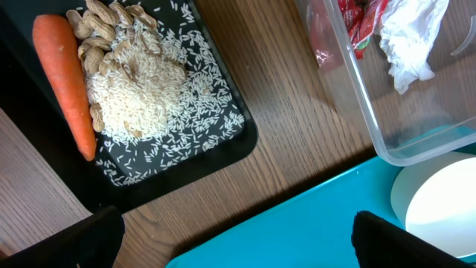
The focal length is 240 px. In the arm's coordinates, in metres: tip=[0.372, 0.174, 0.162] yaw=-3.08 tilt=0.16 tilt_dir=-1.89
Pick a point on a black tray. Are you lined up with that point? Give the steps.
Black tray: pixel (28, 103)
Where the gripper would land: (229, 119)
Gap right in the image: about -0.188 m
Gap up in the image: about 0.019 m
Image right, in the arm's axes = (cos(yaw), sin(yaw)) = (cos(-3.08), sin(-3.08)) = (-0.998, -0.062)
Image up, in the arm's axes = (-sin(yaw), cos(yaw)) = (0.062, -0.998)
Move = gap right * image right + gap up * image up = -0.188 * (-0.998, -0.062) + 0.019 * (0.062, -0.998) = (0.189, -0.007) m
Goal = tip + move = (0.372, 0.174) + (0.189, -0.007) = (0.561, 0.167) m
Distance to move = sqrt(0.189^2 + (-0.007)^2) = 0.189 m
Lined up (within 0.02 m)? 0.189 >= 0.02, so no
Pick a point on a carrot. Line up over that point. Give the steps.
Carrot: pixel (53, 36)
Where the gripper would land: (229, 119)
Gap right in the image: about -0.146 m
Gap up in the image: about 0.077 m
Image right, in the arm's axes = (cos(yaw), sin(yaw)) = (cos(-3.08), sin(-3.08)) = (-0.998, -0.062)
Image up, in the arm's axes = (-sin(yaw), cos(yaw)) = (0.062, -0.998)
Move = gap right * image right + gap up * image up = -0.146 * (-0.998, -0.062) + 0.077 * (0.062, -0.998) = (0.150, -0.068) m
Goal = tip + move = (0.372, 0.174) + (0.150, -0.068) = (0.522, 0.106) m
Distance to move = sqrt(0.150^2 + (-0.068)^2) = 0.165 m
Lined up before moving (within 0.02 m)? 0.165 >= 0.02, so no
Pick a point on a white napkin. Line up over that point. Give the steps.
White napkin: pixel (412, 17)
Where the gripper would land: (229, 119)
Gap right in the image: about 0.154 m
Gap up in the image: about 0.096 m
Image right, in the arm's axes = (cos(yaw), sin(yaw)) = (cos(-3.08), sin(-3.08)) = (-0.998, -0.062)
Image up, in the arm's axes = (-sin(yaw), cos(yaw)) = (0.062, -0.998)
Move = gap right * image right + gap up * image up = 0.154 * (-0.998, -0.062) + 0.096 * (0.062, -0.998) = (-0.148, -0.105) m
Goal = tip + move = (0.372, 0.174) + (-0.148, -0.105) = (0.224, 0.069) m
Distance to move = sqrt((-0.148)^2 + (-0.105)^2) = 0.181 m
Lined up before moving (within 0.02 m)? 0.181 >= 0.02, so no
